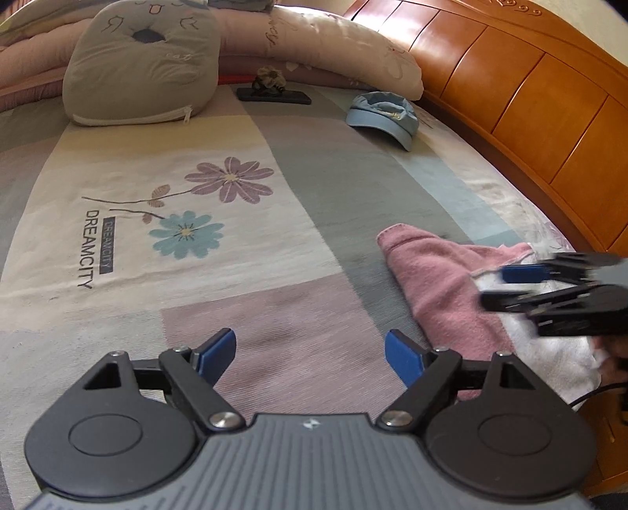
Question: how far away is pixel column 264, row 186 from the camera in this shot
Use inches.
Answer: Estimated at 14.0 in.

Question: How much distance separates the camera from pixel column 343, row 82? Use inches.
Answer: It's roughly 29.8 in from the lens.

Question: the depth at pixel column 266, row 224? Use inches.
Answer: 12.3 in.

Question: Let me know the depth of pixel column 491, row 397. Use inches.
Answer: It's roughly 2.4 in from the lens.

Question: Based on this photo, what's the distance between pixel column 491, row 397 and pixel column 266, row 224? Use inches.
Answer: Best guess: 11.0 in.

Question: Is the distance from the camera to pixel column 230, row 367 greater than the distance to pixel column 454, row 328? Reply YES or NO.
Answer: NO

